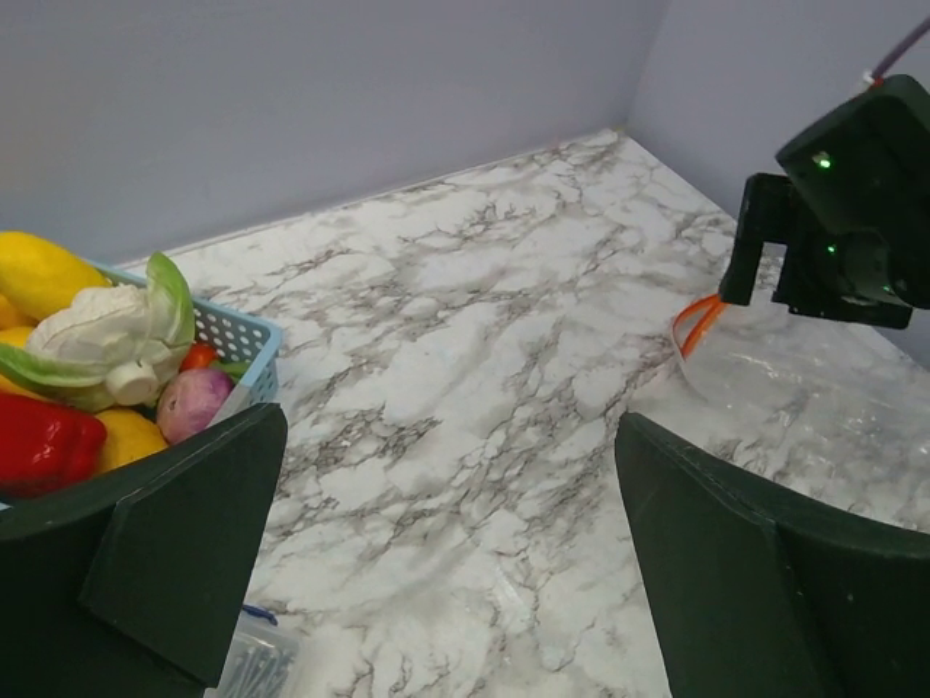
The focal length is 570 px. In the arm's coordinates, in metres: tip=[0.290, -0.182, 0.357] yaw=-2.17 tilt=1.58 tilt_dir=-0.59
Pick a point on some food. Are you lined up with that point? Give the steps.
Food: at (105, 343)
Where the gripper would land if it went straight down: (398, 686)
Offset right in the image ≈ -0.230 m
Offset up in the image ≈ 0.186 m
Image right, in the arm's axes = (cos(yaw), sin(yaw)) = (cos(-2.17), sin(-2.17)) = (-0.564, -0.826)
Image up, in the arm's axes = (-sin(yaw), cos(yaw)) = (0.826, -0.564)
Move = offset right · image right + offset up · image up = -0.230 · (-0.564, -0.826) + 0.186 · (0.826, -0.564) = (0.283, 0.085) m
New position = tip + move = (0.290, -0.182) + (0.283, 0.085) = (0.573, -0.097) m
Length of the move = √(0.283² + 0.085²) = 0.295 m
Lined up (within 0.02 m)? 0.295 ≥ 0.02, so no
